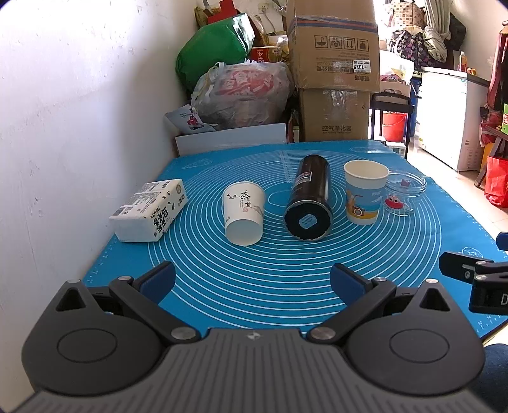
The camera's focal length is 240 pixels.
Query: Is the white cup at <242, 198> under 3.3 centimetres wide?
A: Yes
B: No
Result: B: No
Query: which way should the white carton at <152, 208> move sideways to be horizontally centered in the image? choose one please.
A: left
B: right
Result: B: right
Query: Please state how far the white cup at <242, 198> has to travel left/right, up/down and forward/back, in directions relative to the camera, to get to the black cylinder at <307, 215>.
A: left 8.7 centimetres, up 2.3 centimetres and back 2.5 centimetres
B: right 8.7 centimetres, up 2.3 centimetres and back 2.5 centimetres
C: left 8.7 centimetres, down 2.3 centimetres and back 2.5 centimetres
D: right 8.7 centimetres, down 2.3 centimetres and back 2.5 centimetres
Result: D: right 8.7 centimetres, down 2.3 centimetres and back 2.5 centimetres
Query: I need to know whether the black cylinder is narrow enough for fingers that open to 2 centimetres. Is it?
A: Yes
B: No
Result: B: No
